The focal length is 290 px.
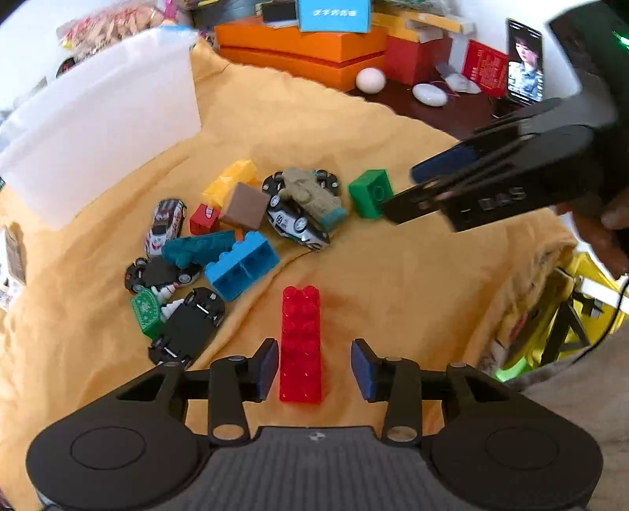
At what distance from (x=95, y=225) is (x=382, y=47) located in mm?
491

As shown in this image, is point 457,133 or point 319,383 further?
point 457,133

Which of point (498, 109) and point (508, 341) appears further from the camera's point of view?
point (498, 109)

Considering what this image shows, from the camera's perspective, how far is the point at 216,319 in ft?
0.63

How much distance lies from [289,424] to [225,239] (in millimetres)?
136

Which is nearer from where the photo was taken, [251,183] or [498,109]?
[251,183]

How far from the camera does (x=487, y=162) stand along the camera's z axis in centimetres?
11.8

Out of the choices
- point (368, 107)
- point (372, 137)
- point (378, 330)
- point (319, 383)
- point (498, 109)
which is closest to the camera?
point (319, 383)

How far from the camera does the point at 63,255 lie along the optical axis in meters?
0.22

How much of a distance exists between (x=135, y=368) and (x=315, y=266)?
15.4cm

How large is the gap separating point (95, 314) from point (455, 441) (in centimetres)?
25.9

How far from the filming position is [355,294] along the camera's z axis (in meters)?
0.20

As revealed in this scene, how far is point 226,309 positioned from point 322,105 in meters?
0.29

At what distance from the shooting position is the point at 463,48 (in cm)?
38.5

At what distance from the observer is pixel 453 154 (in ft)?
0.58

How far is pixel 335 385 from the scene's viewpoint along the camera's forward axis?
17.1 cm

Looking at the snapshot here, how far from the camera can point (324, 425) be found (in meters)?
0.16

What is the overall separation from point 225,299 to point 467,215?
16.3cm

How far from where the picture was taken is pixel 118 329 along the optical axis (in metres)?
0.19

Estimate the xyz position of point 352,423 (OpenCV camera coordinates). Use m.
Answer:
(0.022, 0.085, 0.158)

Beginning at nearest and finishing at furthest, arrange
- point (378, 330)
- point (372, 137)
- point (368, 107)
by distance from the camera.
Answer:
point (378, 330) < point (372, 137) < point (368, 107)

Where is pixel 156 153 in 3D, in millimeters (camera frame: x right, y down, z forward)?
(-195, -155, 300)

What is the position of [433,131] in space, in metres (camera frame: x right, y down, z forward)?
(0.139, -0.174, 0.295)
